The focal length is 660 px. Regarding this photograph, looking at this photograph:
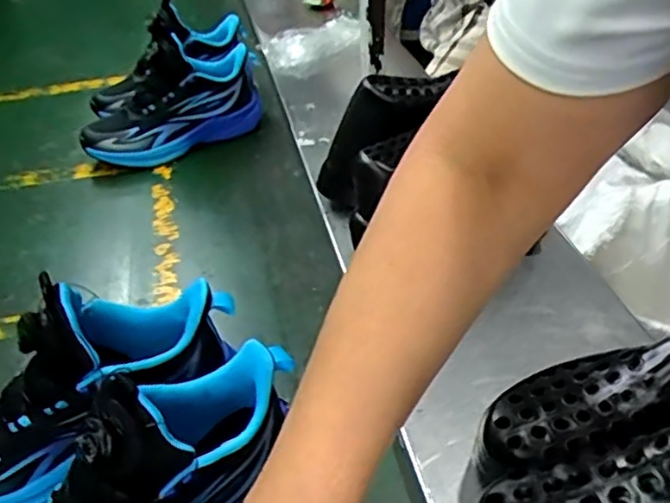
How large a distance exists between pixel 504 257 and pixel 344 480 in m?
0.121

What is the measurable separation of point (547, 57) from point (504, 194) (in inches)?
2.47

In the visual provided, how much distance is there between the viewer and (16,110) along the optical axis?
1.156m

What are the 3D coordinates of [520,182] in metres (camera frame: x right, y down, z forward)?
(0.079, -0.029, 0.281)

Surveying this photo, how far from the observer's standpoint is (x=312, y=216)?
30.82 inches

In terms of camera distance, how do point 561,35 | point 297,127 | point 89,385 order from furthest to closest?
1. point 297,127
2. point 89,385
3. point 561,35

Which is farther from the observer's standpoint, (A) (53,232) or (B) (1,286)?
(A) (53,232)

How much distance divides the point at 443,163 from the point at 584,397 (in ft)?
0.723

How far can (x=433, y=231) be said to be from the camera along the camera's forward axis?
284 millimetres

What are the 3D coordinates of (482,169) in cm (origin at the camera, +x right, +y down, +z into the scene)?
(6.3, -3.5, 28.0)

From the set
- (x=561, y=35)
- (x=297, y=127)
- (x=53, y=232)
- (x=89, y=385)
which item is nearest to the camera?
(x=561, y=35)

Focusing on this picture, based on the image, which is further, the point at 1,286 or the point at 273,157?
the point at 273,157

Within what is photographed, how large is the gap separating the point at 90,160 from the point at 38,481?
55.4 centimetres

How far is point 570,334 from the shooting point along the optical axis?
611 mm

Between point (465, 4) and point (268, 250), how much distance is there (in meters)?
0.761

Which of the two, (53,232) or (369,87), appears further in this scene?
(53,232)

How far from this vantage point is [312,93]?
1.082 meters

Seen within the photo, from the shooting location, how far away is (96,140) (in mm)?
905

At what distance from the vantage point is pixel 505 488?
359 millimetres

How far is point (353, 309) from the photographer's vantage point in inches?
11.24

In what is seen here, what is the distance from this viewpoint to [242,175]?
2.881ft

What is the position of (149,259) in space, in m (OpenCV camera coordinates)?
(-0.209, 0.009, 0.742)

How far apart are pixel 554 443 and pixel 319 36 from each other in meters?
0.945
